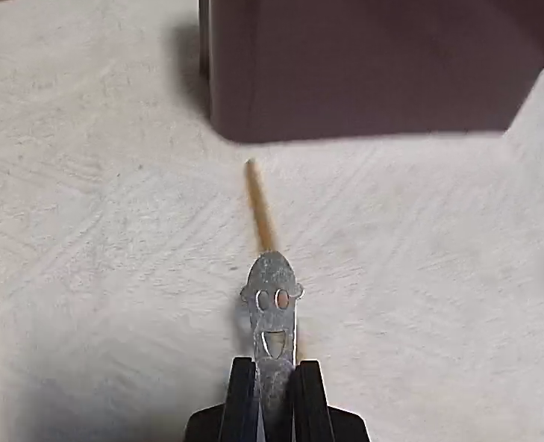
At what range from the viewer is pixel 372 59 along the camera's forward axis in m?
0.185

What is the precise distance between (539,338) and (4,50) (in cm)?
34.0

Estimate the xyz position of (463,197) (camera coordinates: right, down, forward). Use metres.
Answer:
(0.091, -0.012, 0.207)

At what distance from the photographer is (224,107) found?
0.648 feet

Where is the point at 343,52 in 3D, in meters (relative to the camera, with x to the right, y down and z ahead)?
(0.029, -0.070, 0.179)

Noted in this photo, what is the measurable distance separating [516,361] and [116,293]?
0.509 feet

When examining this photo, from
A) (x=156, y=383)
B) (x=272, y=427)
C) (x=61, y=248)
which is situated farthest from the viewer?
(x=61, y=248)

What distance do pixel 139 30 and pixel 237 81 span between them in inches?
5.10

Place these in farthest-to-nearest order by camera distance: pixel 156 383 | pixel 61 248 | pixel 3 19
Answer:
pixel 3 19
pixel 61 248
pixel 156 383

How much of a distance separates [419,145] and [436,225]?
5.2 centimetres

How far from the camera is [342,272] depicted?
174 millimetres

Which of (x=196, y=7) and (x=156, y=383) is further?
(x=196, y=7)

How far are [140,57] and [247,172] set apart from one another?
11.1 cm

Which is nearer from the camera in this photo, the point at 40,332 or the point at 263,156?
the point at 40,332

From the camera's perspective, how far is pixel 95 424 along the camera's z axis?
0.417ft

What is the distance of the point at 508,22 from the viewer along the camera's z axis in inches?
7.03

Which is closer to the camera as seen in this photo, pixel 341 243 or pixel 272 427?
pixel 272 427

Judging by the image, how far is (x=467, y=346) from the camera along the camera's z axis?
0.158 m

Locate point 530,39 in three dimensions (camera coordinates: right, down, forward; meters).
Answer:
(0.127, -0.091, 0.189)

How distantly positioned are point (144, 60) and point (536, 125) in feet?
0.807

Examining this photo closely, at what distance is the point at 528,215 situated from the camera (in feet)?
0.677

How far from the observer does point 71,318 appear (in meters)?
0.149

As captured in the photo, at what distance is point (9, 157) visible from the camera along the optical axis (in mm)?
192
